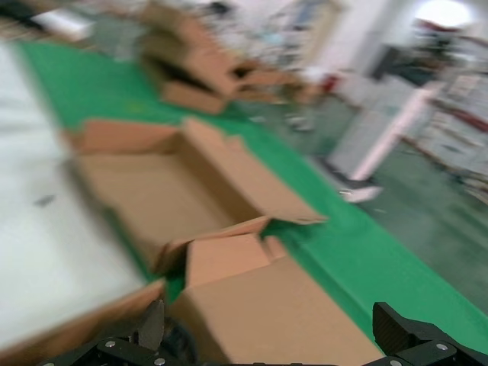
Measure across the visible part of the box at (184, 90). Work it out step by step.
Physical span: about 22.7 cm
Opposite edges: (147, 74), (224, 108)
Span in pixels = sqrt((224 - 147)^2 + (108 - 74)^2) = 84 px
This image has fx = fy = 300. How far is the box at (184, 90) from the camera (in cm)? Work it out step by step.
Distance = focal length * physical span / span in pixels = 300 * 22.7 / 84 = 81.1 cm
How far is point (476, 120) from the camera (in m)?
5.076
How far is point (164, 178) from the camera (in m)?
0.496
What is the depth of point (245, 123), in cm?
90.1
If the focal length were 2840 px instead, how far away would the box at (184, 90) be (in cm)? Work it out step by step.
Distance = focal length * physical span / span in pixels = 2840 * 22.7 / 84 = 767.5 cm
